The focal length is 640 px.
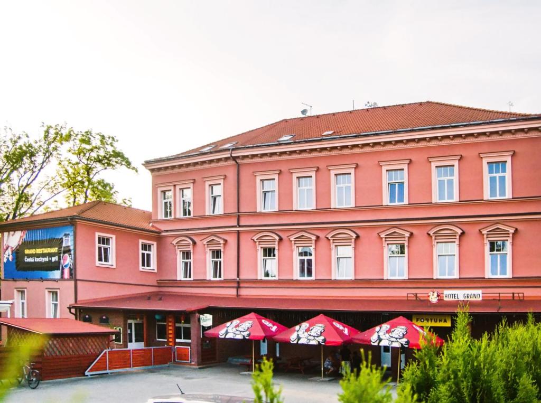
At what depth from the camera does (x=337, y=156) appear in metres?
31.9

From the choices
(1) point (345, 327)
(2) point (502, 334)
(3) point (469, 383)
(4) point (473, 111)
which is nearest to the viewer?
(3) point (469, 383)

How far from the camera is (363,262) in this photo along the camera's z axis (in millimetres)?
30906

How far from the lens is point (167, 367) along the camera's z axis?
29625mm

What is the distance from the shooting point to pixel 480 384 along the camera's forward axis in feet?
27.2

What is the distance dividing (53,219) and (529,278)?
75.9 feet

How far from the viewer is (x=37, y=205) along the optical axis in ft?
155

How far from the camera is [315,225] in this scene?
105 feet

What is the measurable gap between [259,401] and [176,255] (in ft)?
105

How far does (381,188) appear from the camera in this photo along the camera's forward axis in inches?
1215

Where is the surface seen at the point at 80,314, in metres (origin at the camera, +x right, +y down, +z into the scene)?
(-9.59, 5.67, 32.03)

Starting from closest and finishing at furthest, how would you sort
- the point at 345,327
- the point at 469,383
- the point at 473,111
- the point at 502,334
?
the point at 469,383 < the point at 502,334 < the point at 345,327 < the point at 473,111

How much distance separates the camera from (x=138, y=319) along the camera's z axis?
33.7 meters

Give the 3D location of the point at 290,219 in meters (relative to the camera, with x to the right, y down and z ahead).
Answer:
(1.02, 0.95, 32.81)

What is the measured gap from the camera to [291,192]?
3288 centimetres

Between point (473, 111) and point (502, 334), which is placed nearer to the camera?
point (502, 334)

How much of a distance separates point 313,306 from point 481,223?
27.8ft

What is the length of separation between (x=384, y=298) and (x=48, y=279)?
56.7ft

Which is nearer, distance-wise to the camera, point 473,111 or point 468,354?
point 468,354

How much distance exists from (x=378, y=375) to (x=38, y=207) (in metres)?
45.8

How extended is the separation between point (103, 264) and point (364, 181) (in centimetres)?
1432

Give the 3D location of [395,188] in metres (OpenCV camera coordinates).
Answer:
(6.05, -0.64, 30.78)

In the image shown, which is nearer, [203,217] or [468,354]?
[468,354]
